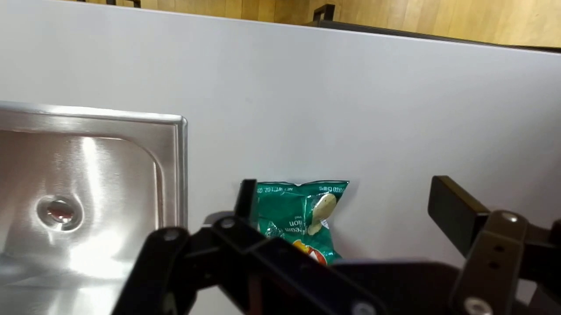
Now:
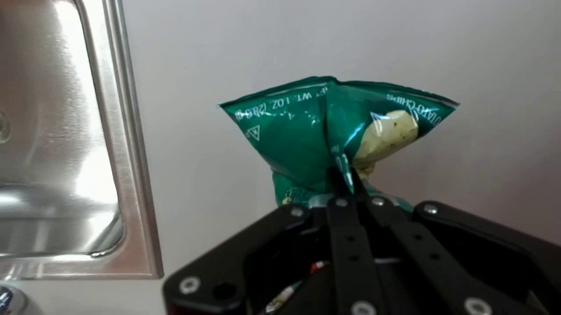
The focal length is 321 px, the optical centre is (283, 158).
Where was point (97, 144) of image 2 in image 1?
hidden
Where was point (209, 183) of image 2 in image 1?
hidden
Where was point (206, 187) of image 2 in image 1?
hidden
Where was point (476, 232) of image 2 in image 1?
on the gripper
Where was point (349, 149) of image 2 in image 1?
moved
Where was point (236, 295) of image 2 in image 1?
on the gripper
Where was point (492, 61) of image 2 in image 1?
[417, 214]
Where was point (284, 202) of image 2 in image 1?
on the gripper
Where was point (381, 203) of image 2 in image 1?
on the gripper
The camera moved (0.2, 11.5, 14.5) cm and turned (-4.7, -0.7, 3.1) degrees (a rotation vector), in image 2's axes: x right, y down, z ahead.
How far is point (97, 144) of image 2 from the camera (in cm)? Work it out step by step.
Same point in image 1: hidden, so can't triangulate
Depth by eye ≈ 32.2 cm
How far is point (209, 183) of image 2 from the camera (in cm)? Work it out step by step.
Same point in image 1: hidden, so can't triangulate
Depth by eye ≈ 33.2 cm
